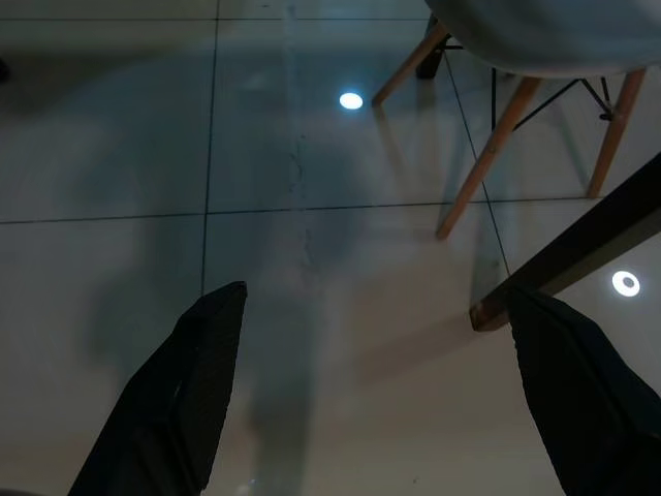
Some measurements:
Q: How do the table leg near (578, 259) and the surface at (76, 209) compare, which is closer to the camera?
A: table leg near (578, 259)
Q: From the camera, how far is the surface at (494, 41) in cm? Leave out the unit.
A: 50.7
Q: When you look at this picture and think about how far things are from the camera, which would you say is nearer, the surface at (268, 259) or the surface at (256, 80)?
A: surface at (268, 259)
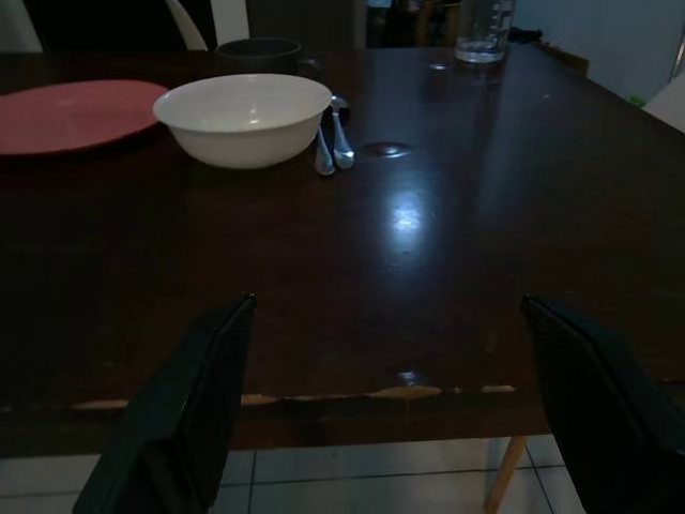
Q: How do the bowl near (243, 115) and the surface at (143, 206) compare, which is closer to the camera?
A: surface at (143, 206)
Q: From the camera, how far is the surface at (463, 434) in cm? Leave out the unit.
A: 19.3
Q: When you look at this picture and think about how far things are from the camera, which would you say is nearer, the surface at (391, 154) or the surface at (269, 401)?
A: surface at (269, 401)
